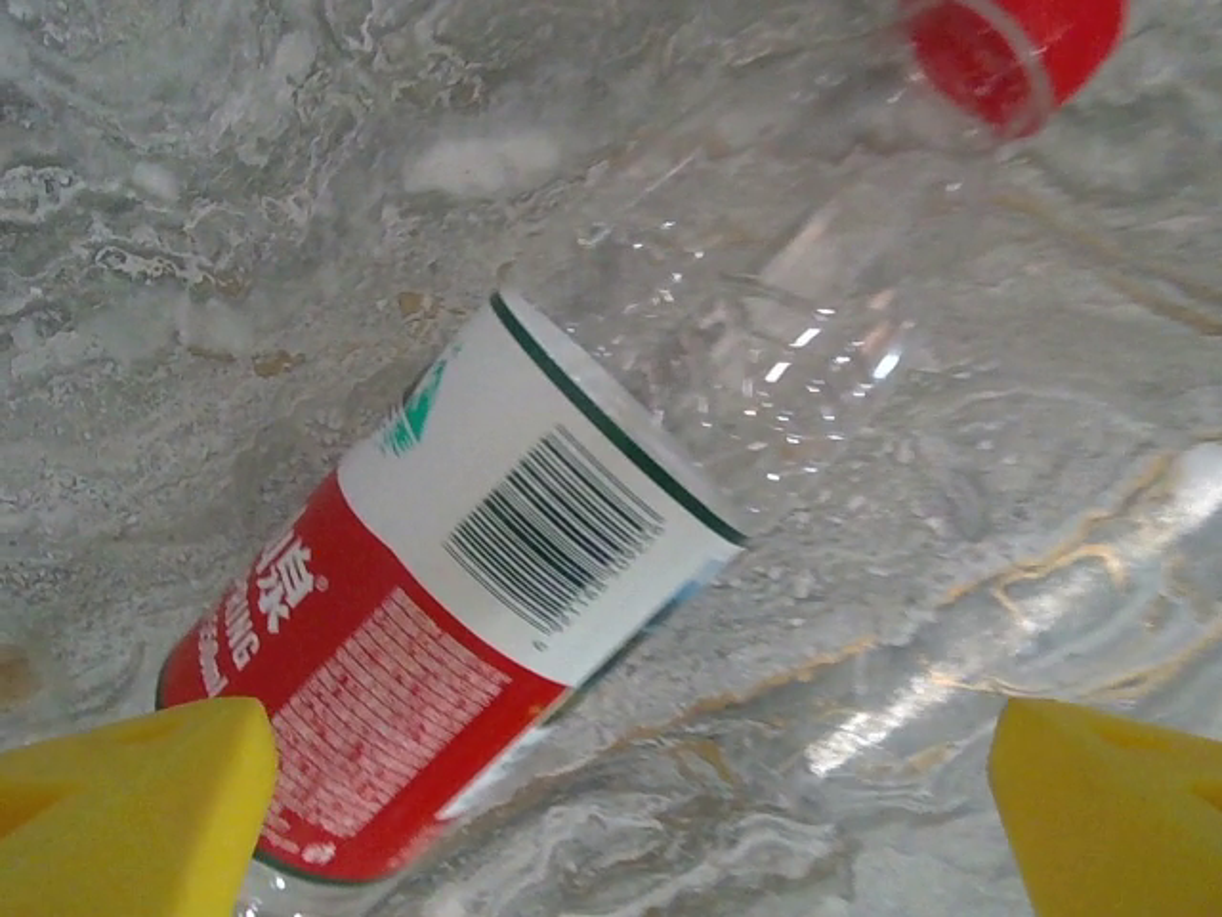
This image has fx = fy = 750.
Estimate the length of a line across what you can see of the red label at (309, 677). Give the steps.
Real size ~ 5.3 cm
Endpoints: (221, 598), (447, 801)
Apparent size = sqrt((447 - 221)**2 + (801 - 598)**2) = 304 px
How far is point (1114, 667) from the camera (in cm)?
17.8
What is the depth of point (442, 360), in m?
0.122
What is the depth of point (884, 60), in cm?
15.4
